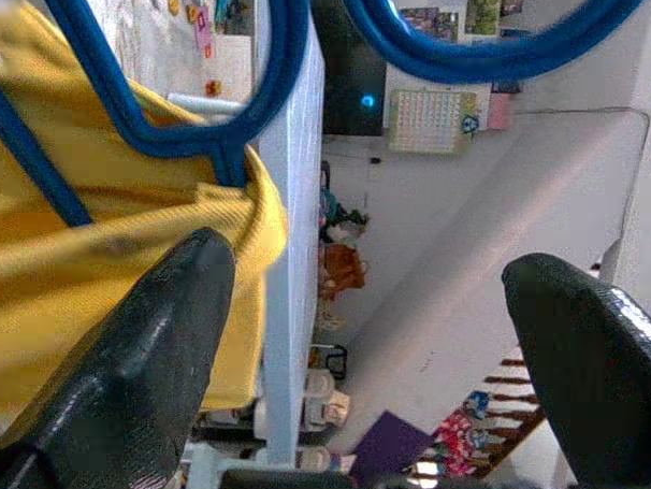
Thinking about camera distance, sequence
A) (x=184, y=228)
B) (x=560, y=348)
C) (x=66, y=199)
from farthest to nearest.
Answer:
(x=66, y=199), (x=184, y=228), (x=560, y=348)

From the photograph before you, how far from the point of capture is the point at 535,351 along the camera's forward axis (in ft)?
0.292

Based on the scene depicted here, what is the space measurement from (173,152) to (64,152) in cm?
4.3

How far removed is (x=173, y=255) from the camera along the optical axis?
8.5 cm

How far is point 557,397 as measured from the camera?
0.082 metres

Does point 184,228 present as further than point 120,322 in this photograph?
Yes

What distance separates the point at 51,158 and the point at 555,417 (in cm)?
16.1

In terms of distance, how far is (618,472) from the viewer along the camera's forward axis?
0.066 m

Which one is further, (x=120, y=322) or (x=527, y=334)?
(x=527, y=334)

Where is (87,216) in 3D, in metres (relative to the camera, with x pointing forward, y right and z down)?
(0.148, -0.081, -0.010)

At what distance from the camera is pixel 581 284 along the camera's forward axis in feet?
0.259

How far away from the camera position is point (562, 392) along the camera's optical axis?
0.264 ft

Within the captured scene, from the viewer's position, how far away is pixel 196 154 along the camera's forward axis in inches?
5.22

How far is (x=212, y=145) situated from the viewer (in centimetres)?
12.9

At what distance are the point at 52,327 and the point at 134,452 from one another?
62mm

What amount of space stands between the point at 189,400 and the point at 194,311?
0.016 metres

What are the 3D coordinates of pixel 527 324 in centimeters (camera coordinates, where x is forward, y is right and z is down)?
(9.1, 4.3, 1.7)

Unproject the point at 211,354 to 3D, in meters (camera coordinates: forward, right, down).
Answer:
(0.089, -0.023, 0.022)

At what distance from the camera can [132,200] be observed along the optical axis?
147 millimetres

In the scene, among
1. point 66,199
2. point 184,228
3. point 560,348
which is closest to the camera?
point 560,348
